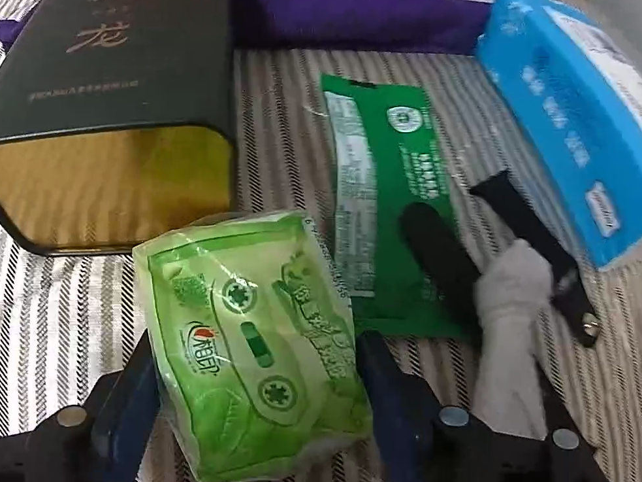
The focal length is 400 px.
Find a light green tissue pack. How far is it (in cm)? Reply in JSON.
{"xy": [256, 343], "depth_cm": 10.1}
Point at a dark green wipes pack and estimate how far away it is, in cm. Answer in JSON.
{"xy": [379, 201], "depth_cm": 14.6}
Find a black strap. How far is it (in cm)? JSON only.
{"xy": [545, 242], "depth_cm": 14.8}
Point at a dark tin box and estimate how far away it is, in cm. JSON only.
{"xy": [119, 96], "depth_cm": 9.0}
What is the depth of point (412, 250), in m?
0.139
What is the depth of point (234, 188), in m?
0.114
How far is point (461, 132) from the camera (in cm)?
18.0
